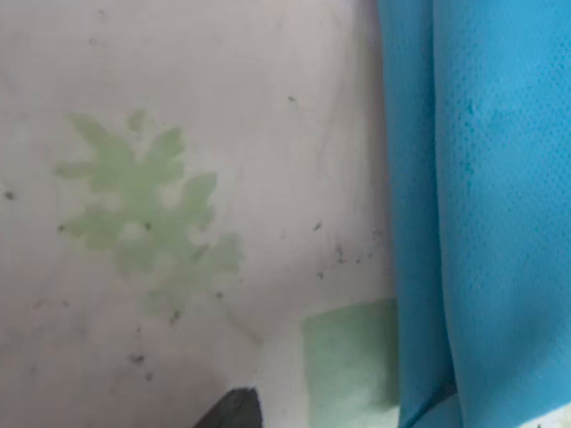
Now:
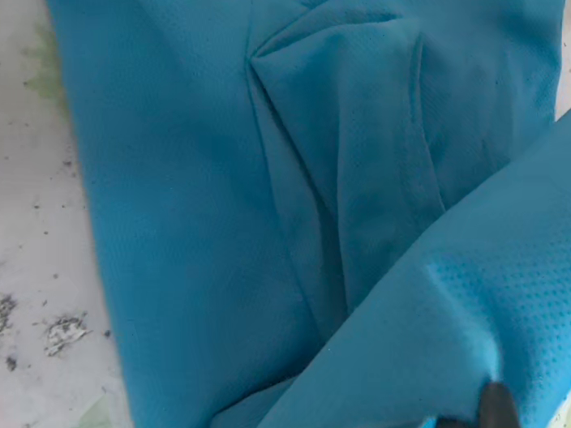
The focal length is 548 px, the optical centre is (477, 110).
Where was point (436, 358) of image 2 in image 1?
moved
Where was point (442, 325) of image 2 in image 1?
moved
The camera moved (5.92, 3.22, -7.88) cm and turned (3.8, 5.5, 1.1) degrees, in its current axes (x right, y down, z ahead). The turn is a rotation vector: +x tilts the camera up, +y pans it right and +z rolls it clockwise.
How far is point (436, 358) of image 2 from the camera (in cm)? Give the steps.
Match in image 1: it moved, so can't triangulate
Depth by eye: about 9.2 cm
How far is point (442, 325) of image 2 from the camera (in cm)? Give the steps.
Match in image 1: it moved, so can't triangulate
Depth by eye: about 9.5 cm
